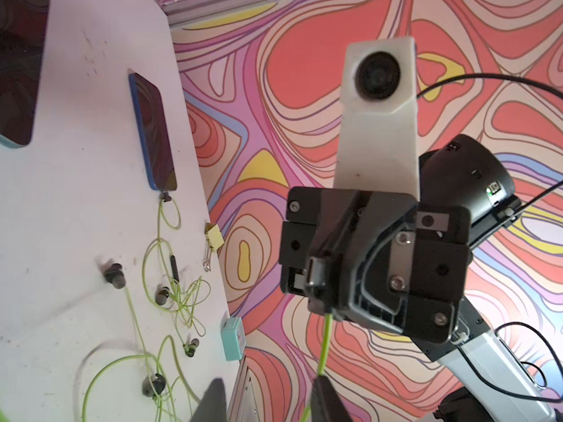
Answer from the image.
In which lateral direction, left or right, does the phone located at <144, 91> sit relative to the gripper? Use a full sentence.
The phone located at <144, 91> is positioned to the gripper's left.

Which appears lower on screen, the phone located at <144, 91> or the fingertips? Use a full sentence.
In the 2D image, the fingertips appear lower than the phone located at <144, 91>.

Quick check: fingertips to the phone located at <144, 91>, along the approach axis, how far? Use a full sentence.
Counting only the direction the gripper points, the phone located at <144, 91> is ahead of the jaw tips by 38.5 centimetres.

